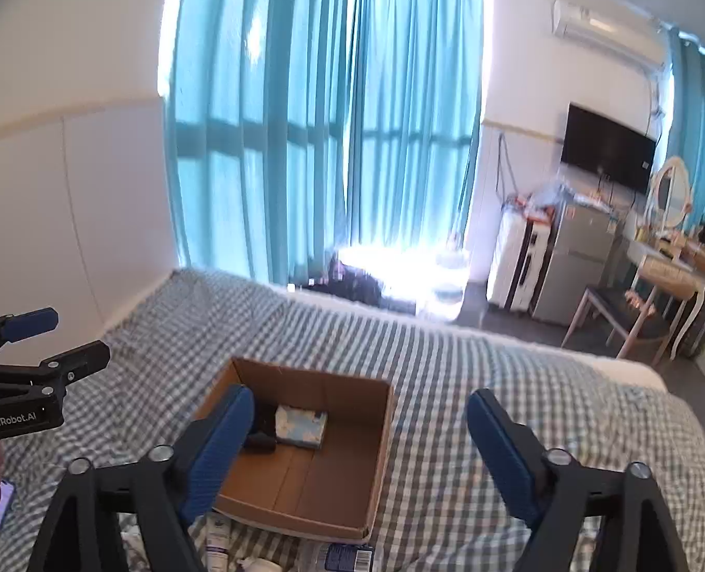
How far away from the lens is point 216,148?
1.066 meters

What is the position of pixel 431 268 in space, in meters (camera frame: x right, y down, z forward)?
(0.436, -0.100, 1.742)

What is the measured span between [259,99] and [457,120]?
1399mm

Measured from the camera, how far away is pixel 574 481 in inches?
2.23

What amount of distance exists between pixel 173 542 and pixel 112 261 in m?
0.876

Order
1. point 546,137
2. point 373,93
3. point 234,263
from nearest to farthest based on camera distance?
point 234,263, point 546,137, point 373,93

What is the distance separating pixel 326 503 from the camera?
12.75 inches

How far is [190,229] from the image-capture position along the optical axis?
1.049 metres

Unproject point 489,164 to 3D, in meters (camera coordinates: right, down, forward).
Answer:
(0.915, -0.831, 1.907)

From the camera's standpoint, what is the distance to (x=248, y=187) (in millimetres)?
1267

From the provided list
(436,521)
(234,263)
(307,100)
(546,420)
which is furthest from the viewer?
(307,100)

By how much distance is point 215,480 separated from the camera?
0.258ft

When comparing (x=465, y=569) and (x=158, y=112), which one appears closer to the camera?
(x=465, y=569)

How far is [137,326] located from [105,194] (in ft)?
1.163

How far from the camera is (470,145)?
6.457ft

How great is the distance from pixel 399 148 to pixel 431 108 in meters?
0.386

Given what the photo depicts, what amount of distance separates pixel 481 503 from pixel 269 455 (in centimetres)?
28.4

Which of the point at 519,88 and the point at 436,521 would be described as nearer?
the point at 436,521

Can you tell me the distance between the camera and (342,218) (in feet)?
7.633

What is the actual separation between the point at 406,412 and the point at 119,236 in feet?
2.648

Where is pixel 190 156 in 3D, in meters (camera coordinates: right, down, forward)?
(-0.567, -0.462, 0.956)

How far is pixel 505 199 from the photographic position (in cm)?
195.1

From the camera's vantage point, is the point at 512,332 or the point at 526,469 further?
the point at 512,332
